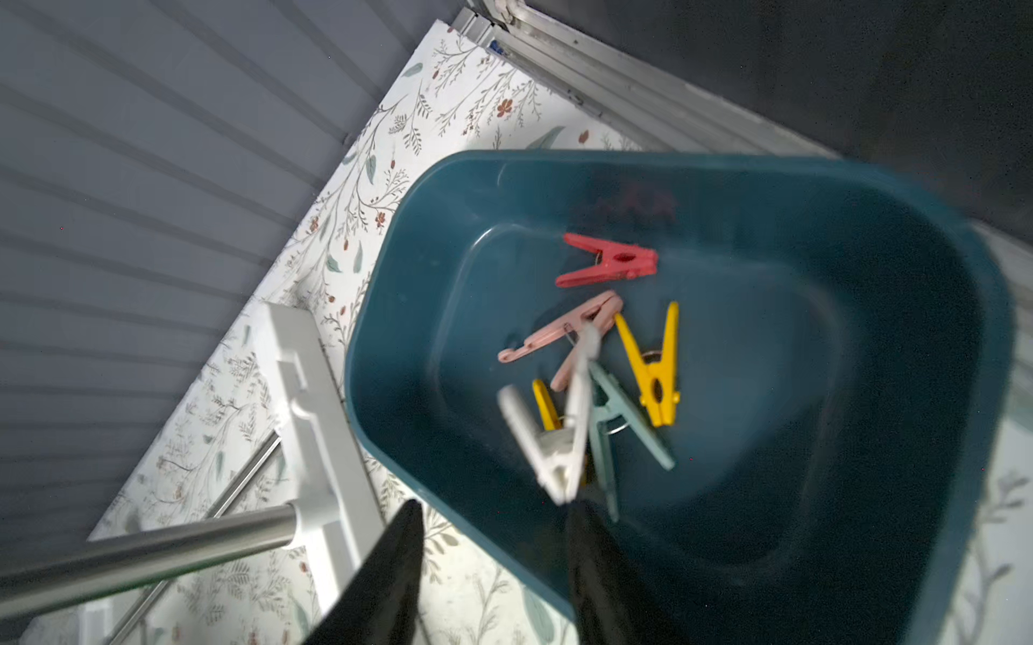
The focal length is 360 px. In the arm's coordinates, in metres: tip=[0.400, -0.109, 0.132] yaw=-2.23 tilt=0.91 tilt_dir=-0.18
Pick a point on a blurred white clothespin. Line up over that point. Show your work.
Blurred white clothespin: at (558, 442)
Where the gripper would land: (607, 487)
Offset right in the image ≈ -0.013 m
Offset up in the image ≈ 0.020 m
Image right, in the arm's axes = (cos(yaw), sin(yaw)) = (cos(-2.23), sin(-2.23)) = (-0.612, -0.790)
Image up, in the arm's axes = (-sin(yaw), cos(yaw)) = (0.790, -0.612)
Move = offset right * image right + offset up * image up = -0.013 * (-0.612, -0.790) + 0.020 * (0.790, -0.612) = (0.024, -0.002) m
New position = tip + move = (0.400, -0.109) + (0.024, -0.002) = (0.424, -0.111) m
Length of the move = sqrt(0.024^2 + (-0.002)^2) = 0.024 m
Lined up to begin with (within 0.02 m)? 0.024 >= 0.02, so no
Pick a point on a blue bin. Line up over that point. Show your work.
Blue bin: at (390, 278)
Where the gripper would land: (607, 487)
Offset right in the image ≈ -0.114 m
Offset up in the image ≈ 0.111 m
Image right, in the arm's axes = (cos(yaw), sin(yaw)) = (cos(-2.23), sin(-2.23)) = (-0.612, -0.790)
Image up, in the arm's axes = (-sin(yaw), cos(yaw)) = (0.790, -0.612)
Move = offset right * image right + offset up * image up = -0.114 * (-0.612, -0.790) + 0.111 * (0.790, -0.612) = (0.157, 0.022) m
New position = tip + move = (0.400, -0.109) + (0.157, 0.022) = (0.557, -0.087) m
Length of the move = sqrt(0.157^2 + 0.022^2) = 0.159 m
Lined up to begin with (within 0.02 m)? 0.159 >= 0.02, so no
